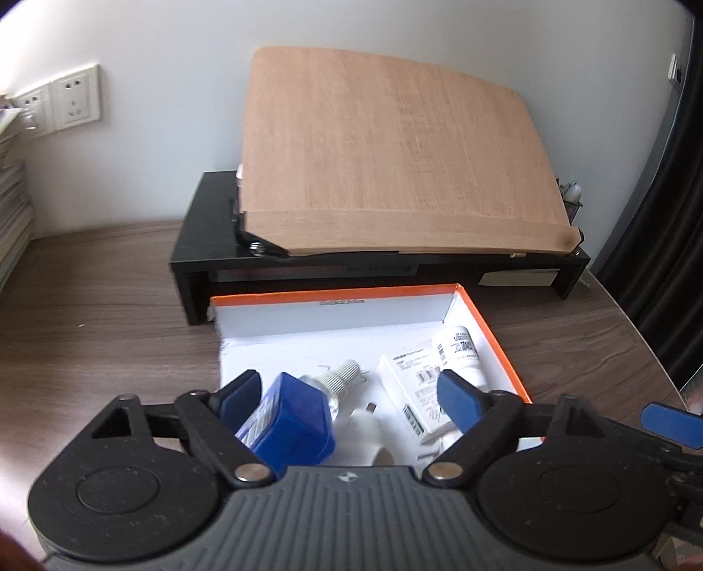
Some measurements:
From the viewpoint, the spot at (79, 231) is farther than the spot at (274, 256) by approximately 13 cm.
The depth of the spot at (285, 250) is 24 cm.
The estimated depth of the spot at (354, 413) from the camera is 22 cm.
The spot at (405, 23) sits 30 cm from the camera.
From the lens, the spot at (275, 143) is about 27 cm away.
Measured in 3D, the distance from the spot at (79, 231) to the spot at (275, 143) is 37 cm.
